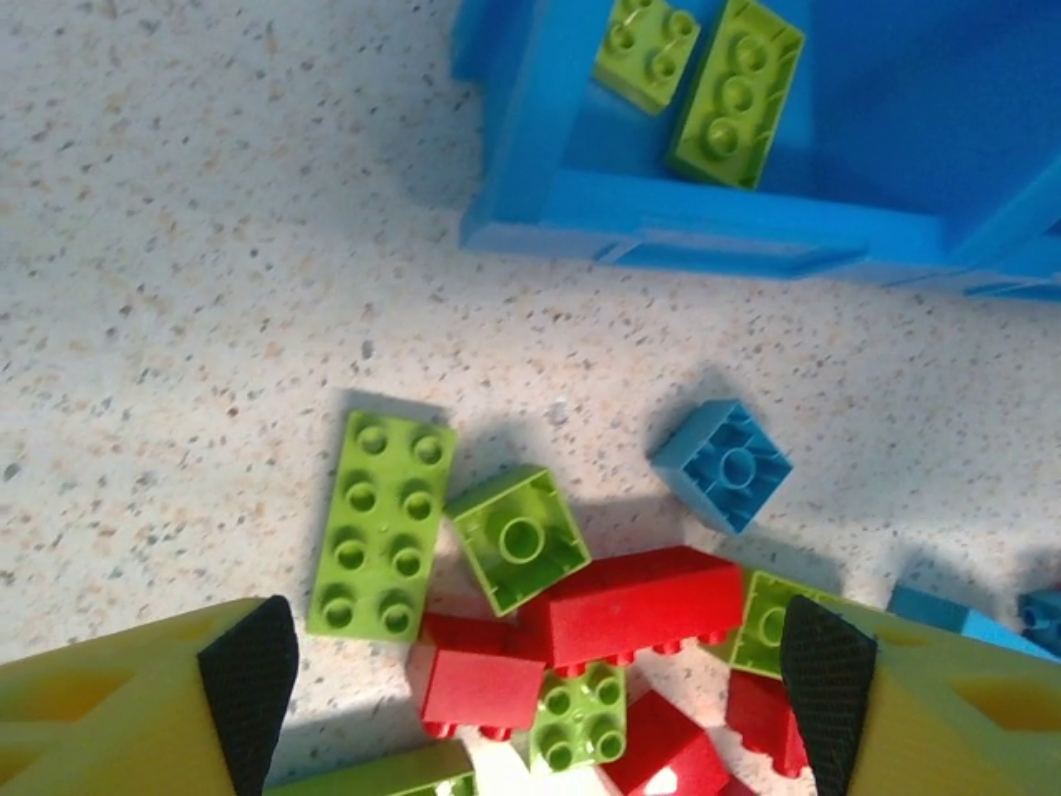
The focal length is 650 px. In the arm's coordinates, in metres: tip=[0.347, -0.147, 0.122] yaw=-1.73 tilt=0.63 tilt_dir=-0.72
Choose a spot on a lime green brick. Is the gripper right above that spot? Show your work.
Lime green brick: at (581, 722)
Spot straight below the gripper: (417, 530)
Offset right in the picture ≈ 0.048 m
Offset up in the picture ≈ -0.058 m
Picture right, in the arm's axes = (cos(yaw), sin(yaw)) = (cos(-1.73), sin(-1.73)) = (-0.159, -0.987)
Picture up, in the arm's axes = (-sin(yaw), cos(yaw)) = (0.987, -0.159)
Move = offset right × picture right + offset up × picture up = 0.048 × (-0.159, -0.987) + (-0.058) × (0.987, -0.159) = (-0.065, -0.038) m
New position = tip + move = (0.347, -0.147) + (-0.065, -0.038) = (0.282, -0.185) m
Length of the move = √((-0.065)² + (-0.038)²) = 0.075 m
Lined up (within 0.02 m)? 0.075 ≥ 0.02, so no
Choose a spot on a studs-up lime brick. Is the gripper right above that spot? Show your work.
Studs-up lime brick: at (377, 554)
Spot straight below the gripper: (417, 530)
Offset right in the picture ≈ -0.011 m
Offset up in the picture ≈ -0.007 m
Picture right, in the arm's axes = (cos(yaw), sin(yaw)) = (cos(-1.73), sin(-1.73)) = (-0.159, -0.987)
Picture up, in the arm's axes = (-sin(yaw), cos(yaw)) = (0.987, -0.159)
Move = offset right × picture right + offset up × picture up = -0.011 × (-0.159, -0.987) + (-0.007) × (0.987, -0.159) = (-0.005, 0.012) m
New position = tip + move = (0.347, -0.147) + (-0.005, 0.012) = (0.342, -0.135) m
Length of the move = √((-0.005)² + 0.012²) = 0.013 m
Lined up (within 0.02 m)? 0.013 < 0.02, so yes
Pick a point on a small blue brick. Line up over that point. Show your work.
Small blue brick: at (720, 463)
Spot straight below the gripper: (417, 530)
Offset right in the picture ≈ 0.093 m
Offset up in the picture ≈ 0.018 m
Picture right, in the arm's axes = (cos(yaw), sin(yaw)) = (cos(-1.73), sin(-1.73)) = (-0.159, -0.987)
Picture up, in the arm's axes = (-sin(yaw), cos(yaw)) = (0.987, -0.159)
Move = offset right × picture right + offset up × picture up = 0.093 × (-0.159, -0.987) + 0.018 × (0.987, -0.159) = (0.003, -0.095) m
New position = tip + move = (0.347, -0.147) + (0.003, -0.095) = (0.350, -0.242) m
Length of the move = √(0.003² + (-0.095)²) = 0.095 m
Lined up already (within 0.02 m)? 0.095 ≥ 0.02, so no
